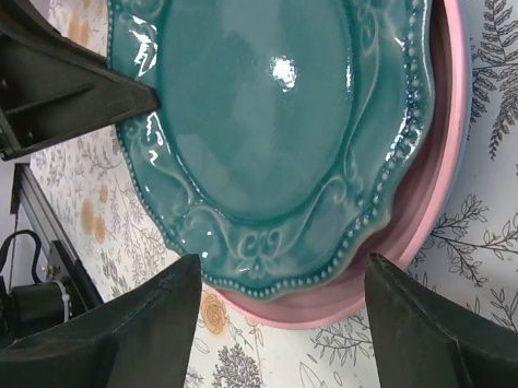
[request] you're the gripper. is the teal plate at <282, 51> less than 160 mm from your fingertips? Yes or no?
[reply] Yes.
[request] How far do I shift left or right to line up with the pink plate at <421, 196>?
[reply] 51 mm to the right.
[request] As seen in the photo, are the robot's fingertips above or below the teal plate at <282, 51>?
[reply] Below.
